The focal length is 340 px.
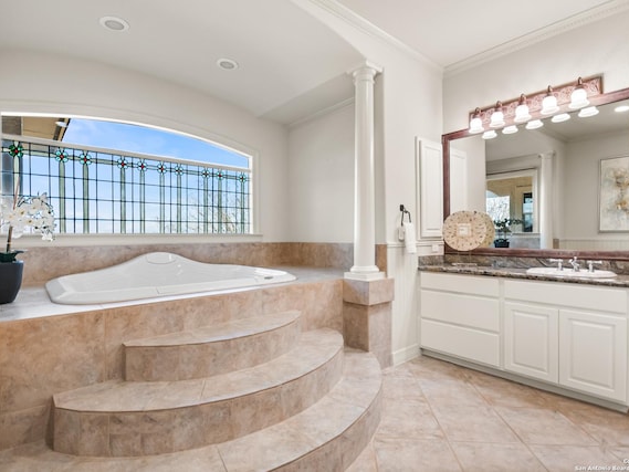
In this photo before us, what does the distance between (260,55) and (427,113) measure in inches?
63.7

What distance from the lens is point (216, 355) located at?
1.81 meters

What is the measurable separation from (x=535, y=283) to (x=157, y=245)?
10.7 feet

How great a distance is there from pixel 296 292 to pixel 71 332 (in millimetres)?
1359

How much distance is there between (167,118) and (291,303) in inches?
91.7

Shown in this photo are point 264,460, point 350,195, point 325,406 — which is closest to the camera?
point 264,460

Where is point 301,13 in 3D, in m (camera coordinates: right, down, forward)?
(-0.09, -1.58, 2.43)

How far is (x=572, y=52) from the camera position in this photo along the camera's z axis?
262cm

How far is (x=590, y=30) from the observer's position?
2.52 m

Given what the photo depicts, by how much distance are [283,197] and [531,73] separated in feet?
9.15

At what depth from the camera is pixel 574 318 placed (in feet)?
7.23

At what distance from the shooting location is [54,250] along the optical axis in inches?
113

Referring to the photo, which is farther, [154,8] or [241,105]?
[241,105]

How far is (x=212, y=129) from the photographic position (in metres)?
3.76

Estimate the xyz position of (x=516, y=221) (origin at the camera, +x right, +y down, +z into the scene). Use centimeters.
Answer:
(175, -12, 294)

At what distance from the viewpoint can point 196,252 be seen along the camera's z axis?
3614 mm

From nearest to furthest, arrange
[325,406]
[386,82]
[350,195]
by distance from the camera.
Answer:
[325,406], [386,82], [350,195]

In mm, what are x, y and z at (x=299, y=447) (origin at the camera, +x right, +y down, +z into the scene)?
(-68, 931, 1502)

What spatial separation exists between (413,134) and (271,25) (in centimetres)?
150

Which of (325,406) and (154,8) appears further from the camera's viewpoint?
(154,8)

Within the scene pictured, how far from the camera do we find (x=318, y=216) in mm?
3928

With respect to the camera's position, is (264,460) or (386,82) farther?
(386,82)

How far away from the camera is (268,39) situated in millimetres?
2707
